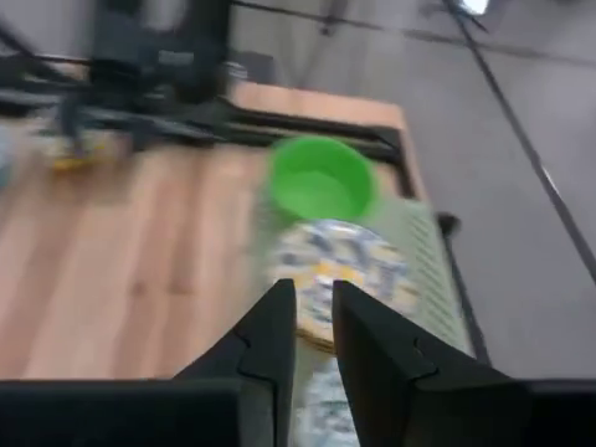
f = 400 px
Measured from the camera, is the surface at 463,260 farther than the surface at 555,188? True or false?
False.
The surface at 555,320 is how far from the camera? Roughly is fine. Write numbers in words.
One hundred sixty-three centimetres.
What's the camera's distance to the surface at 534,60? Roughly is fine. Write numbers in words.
Two hundred ninety-five centimetres.
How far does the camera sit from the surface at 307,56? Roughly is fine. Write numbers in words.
Two hundred forty-three centimetres.
